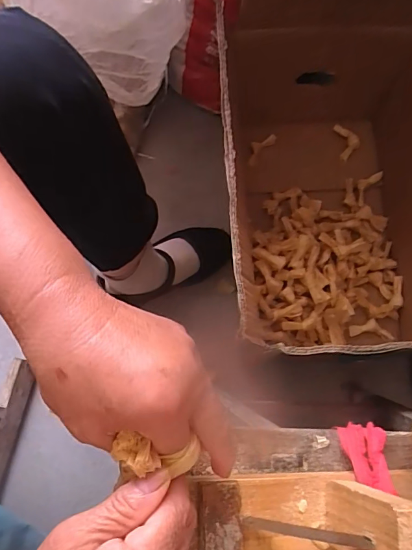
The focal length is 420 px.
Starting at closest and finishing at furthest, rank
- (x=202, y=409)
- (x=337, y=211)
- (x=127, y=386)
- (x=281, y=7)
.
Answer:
(x=127, y=386)
(x=202, y=409)
(x=281, y=7)
(x=337, y=211)

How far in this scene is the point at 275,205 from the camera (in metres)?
0.715

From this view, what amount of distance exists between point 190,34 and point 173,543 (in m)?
0.683

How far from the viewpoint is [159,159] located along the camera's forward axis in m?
0.772

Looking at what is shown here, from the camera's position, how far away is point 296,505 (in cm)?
27.6

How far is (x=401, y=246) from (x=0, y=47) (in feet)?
2.014

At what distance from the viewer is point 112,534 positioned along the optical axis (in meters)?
0.194

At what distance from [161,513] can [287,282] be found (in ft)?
1.492

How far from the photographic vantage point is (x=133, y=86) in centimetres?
56.2

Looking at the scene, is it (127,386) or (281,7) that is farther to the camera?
(281,7)

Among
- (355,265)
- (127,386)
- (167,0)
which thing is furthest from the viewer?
(355,265)

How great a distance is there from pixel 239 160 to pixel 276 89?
0.396ft

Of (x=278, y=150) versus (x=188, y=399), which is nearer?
(x=188, y=399)

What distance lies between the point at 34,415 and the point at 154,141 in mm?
506

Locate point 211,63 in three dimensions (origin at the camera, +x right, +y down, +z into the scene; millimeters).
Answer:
(10, -329, 716)

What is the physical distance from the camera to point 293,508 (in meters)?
0.276

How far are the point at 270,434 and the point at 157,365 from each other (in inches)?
6.27

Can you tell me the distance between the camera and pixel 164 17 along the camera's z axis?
478 mm

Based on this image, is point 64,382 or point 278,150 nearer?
point 64,382

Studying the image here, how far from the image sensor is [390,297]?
26.88 inches

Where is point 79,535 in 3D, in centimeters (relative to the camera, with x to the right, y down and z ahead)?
(-6.1, 12.5, 18.9)

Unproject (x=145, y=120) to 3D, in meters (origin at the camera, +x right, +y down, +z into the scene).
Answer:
(-0.104, -0.266, 0.786)

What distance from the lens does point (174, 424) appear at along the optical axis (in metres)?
0.199
